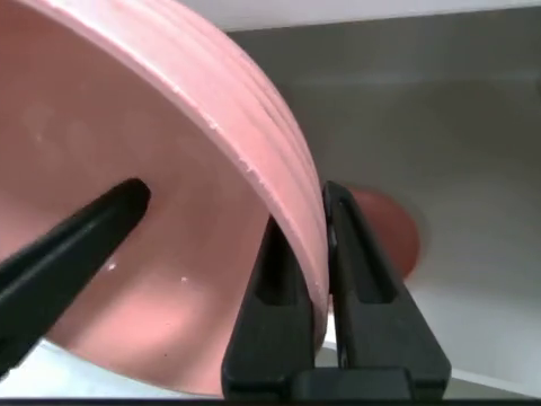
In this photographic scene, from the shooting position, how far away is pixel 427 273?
34.1 centimetres

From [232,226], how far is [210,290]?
30 millimetres

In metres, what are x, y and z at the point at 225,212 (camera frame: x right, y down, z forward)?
(-0.018, 0.004, 0.152)

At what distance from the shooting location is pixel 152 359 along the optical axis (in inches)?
6.05

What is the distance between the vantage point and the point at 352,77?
1.935 feet

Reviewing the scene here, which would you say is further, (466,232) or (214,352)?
(466,232)

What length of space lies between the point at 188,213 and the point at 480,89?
0.50 m

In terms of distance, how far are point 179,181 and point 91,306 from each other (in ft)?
0.22

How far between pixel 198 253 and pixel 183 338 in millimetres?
36

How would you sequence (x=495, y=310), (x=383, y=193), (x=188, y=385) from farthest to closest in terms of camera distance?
(x=383, y=193), (x=495, y=310), (x=188, y=385)

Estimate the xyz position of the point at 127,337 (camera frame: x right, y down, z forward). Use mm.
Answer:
(-60, 57, 159)

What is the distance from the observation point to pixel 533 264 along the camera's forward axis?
31.7 cm

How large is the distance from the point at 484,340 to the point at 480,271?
0.06 metres

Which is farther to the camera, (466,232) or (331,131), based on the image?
(331,131)

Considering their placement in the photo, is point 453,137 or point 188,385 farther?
point 453,137

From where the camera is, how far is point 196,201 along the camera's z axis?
6.23 inches

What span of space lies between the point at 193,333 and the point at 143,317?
24 mm

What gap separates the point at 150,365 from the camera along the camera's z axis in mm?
153

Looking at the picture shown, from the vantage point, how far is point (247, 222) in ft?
0.48

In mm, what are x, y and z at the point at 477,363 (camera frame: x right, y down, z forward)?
(163, 126, 281)

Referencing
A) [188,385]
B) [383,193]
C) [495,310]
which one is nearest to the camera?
[188,385]

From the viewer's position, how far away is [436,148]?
0.45 metres

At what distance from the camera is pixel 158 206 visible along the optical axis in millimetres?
163
